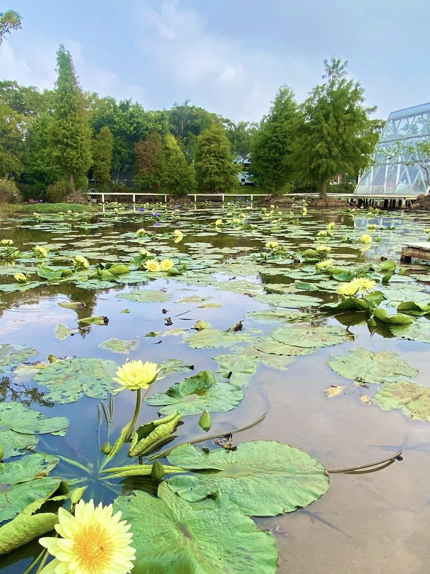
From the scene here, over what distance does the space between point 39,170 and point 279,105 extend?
15.3m

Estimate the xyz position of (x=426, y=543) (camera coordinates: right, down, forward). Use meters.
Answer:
(0.55, 0.67, 1.04)

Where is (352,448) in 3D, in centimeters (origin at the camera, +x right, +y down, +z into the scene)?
(48, 57, 142)

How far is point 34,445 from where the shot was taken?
4.32 feet

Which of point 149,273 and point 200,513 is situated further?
point 149,273

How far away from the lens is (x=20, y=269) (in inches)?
177

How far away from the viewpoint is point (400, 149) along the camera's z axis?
23.5 meters

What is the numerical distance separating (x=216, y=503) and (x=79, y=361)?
3.78 feet

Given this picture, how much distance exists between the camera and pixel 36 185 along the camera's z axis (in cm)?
2658

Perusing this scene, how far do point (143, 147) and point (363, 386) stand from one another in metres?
29.1

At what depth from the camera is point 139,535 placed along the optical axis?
3.06ft

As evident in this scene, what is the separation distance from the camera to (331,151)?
61.2 ft

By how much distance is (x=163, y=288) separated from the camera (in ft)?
12.5

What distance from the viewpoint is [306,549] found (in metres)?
1.01

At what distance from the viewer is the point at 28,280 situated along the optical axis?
399 cm

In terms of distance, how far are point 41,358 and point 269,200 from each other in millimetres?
21840

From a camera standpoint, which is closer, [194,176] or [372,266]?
[372,266]

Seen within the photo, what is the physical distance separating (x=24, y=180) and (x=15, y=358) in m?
30.3

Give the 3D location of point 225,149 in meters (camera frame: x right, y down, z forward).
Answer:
(0.52, -7.57, 23.59)

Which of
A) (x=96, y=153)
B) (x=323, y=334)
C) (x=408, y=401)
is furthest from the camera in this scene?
(x=96, y=153)

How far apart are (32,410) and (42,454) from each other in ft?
1.05

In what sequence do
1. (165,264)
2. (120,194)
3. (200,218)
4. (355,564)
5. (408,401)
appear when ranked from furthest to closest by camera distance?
(120,194) → (200,218) → (165,264) → (408,401) → (355,564)
